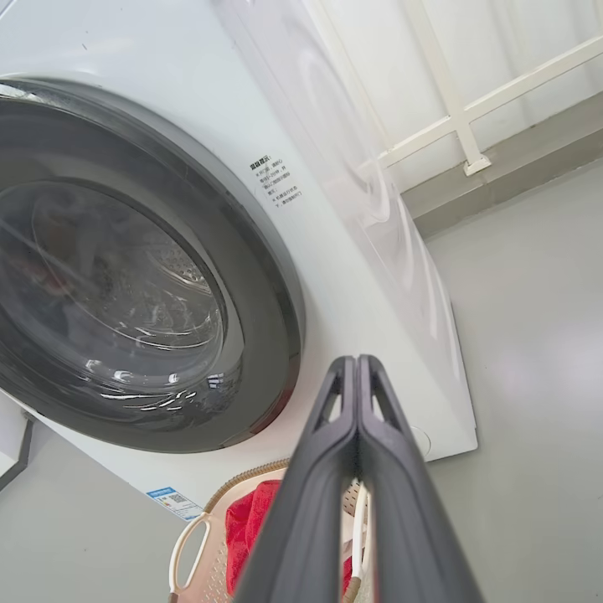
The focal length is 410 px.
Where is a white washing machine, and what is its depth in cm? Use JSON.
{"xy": [51, 214], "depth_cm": 45.8}
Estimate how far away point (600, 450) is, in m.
0.511
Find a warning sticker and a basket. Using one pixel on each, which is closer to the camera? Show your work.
Warning sticker: pixel (270, 170), depth ≈ 38.8 cm
Basket: pixel (211, 568), depth ≈ 57.2 cm
Depths: 38.8 < 57.2
Closer: warning sticker
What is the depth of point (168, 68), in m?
0.344
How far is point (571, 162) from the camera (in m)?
1.160
